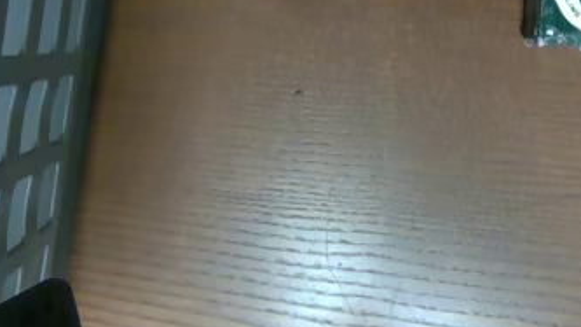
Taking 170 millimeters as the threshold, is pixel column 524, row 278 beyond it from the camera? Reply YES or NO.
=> YES
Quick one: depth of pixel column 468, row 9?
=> ~250 millimeters
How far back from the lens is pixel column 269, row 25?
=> ~266 millimeters
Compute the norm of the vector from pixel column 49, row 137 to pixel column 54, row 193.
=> ~31 millimeters
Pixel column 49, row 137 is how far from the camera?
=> ~249 millimeters
